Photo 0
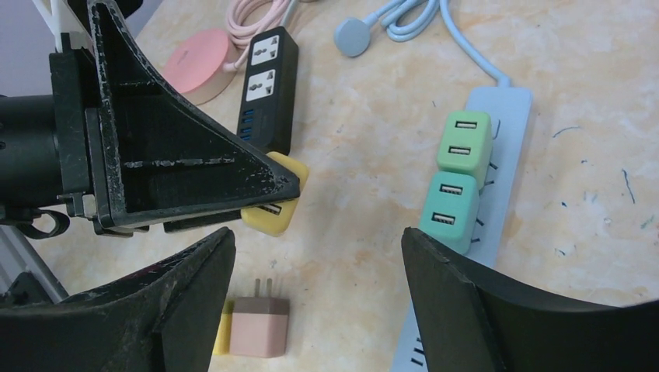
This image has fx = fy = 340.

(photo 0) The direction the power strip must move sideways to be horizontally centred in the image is left.
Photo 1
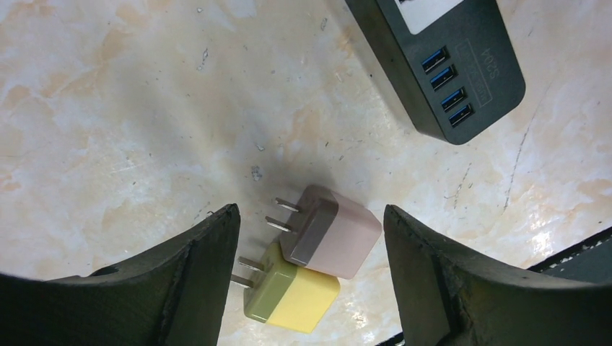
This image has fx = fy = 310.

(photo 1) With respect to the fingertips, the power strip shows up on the right side of the frame.
